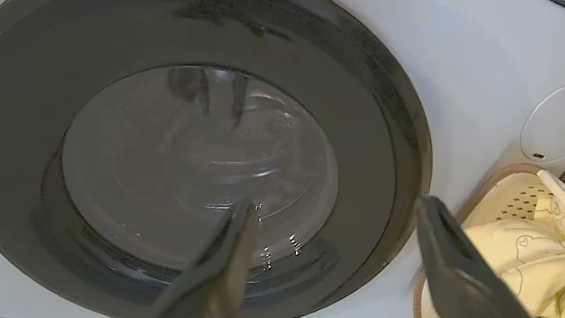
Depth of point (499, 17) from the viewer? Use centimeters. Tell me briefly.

Seen from the camera, point (499, 17) lies at a depth of 35.2 cm.

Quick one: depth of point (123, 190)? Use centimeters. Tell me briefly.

The distance from the camera to point (123, 190) is 46.7 cm.

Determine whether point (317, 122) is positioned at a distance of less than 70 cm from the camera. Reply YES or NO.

YES

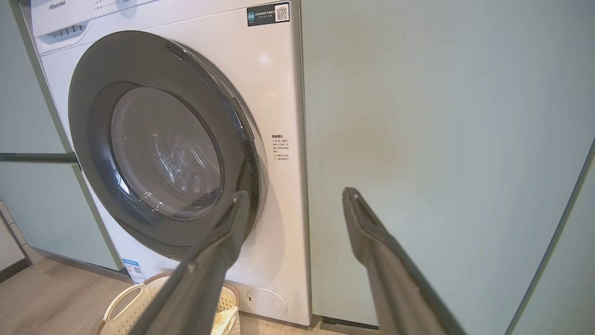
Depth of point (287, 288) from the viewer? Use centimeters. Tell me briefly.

Seen from the camera, point (287, 288) lies at a depth of 54.4 cm.

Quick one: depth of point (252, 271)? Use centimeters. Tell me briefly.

The distance from the camera to point (252, 271) is 54.9 cm.

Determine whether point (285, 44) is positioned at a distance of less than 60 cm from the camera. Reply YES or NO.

YES

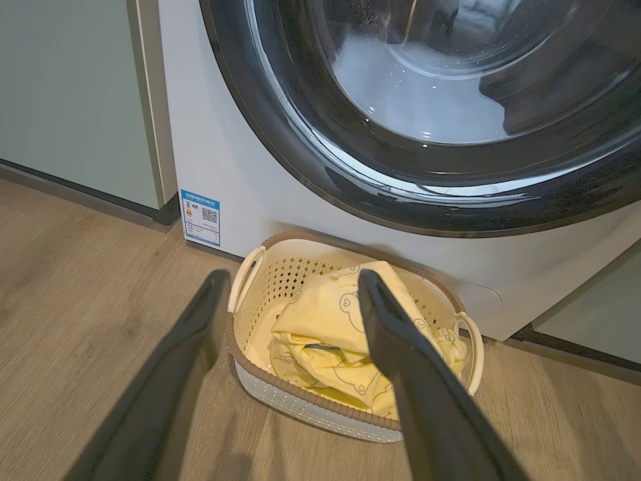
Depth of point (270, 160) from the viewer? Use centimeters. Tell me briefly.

Seen from the camera, point (270, 160) lies at a depth of 42.8 cm.

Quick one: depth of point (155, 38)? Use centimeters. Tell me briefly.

The distance from the camera to point (155, 38) is 35.9 cm.

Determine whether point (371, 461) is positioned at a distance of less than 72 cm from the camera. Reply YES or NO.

YES

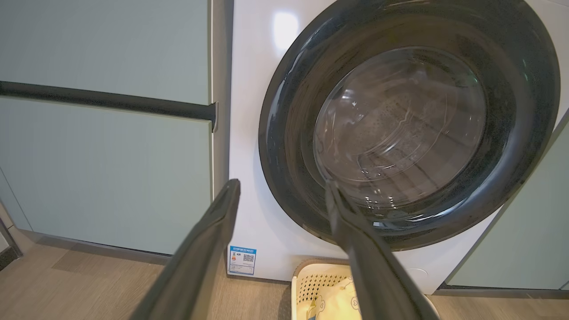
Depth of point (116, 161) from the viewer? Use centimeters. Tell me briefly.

Seen from the camera, point (116, 161) lies at a depth of 43.9 cm.

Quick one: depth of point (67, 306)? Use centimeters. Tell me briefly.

The distance from the camera to point (67, 306) is 51.5 cm.

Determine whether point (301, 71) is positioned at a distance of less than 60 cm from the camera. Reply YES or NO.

YES

